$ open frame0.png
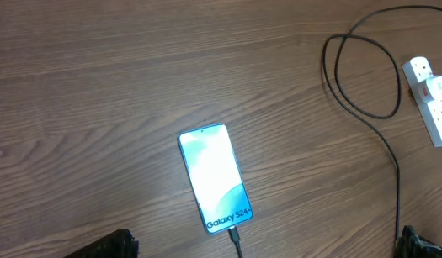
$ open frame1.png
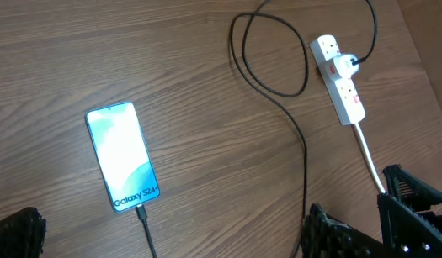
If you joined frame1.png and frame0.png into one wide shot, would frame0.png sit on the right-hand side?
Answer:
no
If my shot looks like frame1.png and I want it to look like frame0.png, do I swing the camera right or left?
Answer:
left
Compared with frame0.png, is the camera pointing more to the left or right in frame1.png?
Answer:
right
